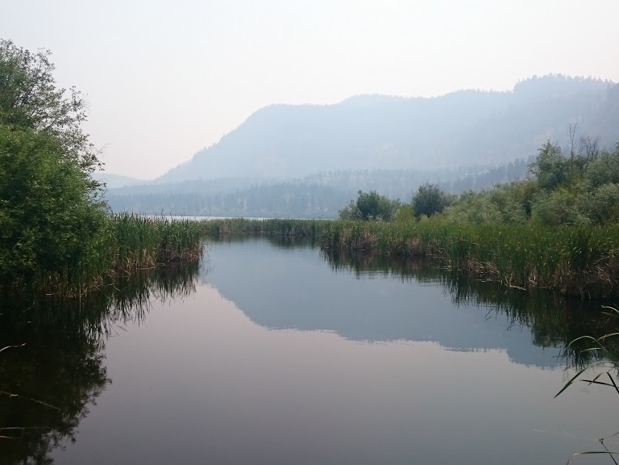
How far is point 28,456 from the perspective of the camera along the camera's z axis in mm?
5127

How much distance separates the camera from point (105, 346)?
9645 mm

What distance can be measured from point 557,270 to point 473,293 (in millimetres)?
2671

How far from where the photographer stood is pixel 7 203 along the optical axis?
1051 centimetres

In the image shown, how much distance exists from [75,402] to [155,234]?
53.1ft

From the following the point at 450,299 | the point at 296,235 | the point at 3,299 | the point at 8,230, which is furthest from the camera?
the point at 296,235

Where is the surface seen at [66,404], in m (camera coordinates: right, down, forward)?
(-3.41, 2.40, 6.61)

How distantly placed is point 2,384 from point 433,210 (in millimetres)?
42549

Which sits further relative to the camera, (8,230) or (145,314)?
(145,314)

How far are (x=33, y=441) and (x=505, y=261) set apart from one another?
1628 cm

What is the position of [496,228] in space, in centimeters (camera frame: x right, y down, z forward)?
(865, -17, 2224)

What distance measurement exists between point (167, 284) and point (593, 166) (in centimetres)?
2340

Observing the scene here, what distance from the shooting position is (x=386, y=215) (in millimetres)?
49329

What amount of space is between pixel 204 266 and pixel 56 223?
46.0ft

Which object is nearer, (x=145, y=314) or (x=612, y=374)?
(x=612, y=374)

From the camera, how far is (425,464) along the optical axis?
5270mm

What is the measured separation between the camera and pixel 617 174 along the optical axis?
82.7 ft

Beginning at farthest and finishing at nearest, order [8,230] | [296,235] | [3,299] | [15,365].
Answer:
[296,235] → [3,299] → [8,230] → [15,365]

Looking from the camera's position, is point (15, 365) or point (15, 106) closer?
point (15, 365)

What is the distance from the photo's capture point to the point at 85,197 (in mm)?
14898

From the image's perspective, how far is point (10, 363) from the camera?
8036 millimetres

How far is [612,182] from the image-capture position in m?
25.5

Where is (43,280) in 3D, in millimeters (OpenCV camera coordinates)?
(-7511, 1357, 13301)
